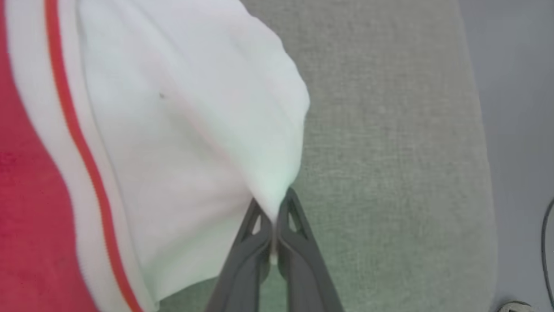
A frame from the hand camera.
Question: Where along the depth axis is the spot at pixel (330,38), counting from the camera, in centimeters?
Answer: about 16.5cm

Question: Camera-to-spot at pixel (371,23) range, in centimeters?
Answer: about 17.6cm

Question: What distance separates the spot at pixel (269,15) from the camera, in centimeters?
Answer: about 15.6cm

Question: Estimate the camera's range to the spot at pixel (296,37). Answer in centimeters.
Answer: about 15.9cm

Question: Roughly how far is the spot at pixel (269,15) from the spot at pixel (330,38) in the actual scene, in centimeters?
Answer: about 3.8cm

